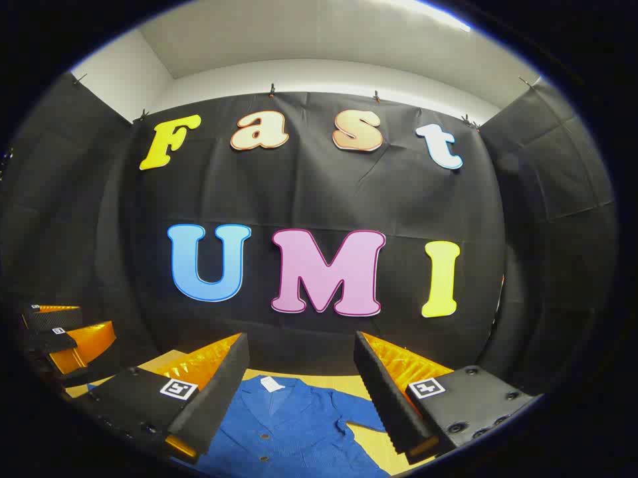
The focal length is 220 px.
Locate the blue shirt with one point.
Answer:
[295, 425]

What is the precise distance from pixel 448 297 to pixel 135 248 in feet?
4.582

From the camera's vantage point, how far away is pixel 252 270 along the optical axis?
0.731 meters

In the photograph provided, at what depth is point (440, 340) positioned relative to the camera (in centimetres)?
68.3

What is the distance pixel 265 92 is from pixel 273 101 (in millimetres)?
149

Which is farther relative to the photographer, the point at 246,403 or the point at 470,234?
the point at 470,234

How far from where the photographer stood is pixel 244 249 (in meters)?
0.742

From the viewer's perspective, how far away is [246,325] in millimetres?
700

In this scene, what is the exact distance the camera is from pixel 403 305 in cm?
70.8

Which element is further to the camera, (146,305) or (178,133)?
(178,133)

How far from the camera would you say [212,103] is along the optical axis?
2.803ft

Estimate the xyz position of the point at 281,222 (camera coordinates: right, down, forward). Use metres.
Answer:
(-0.135, -0.067, 0.759)

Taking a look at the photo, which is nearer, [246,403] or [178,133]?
[246,403]

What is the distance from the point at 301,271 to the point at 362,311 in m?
0.269

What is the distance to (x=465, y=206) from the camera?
79.0cm

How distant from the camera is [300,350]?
27.30 inches

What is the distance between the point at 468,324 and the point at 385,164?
0.866m

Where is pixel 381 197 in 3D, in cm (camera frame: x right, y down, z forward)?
(24.4, -18.1, 78.4)
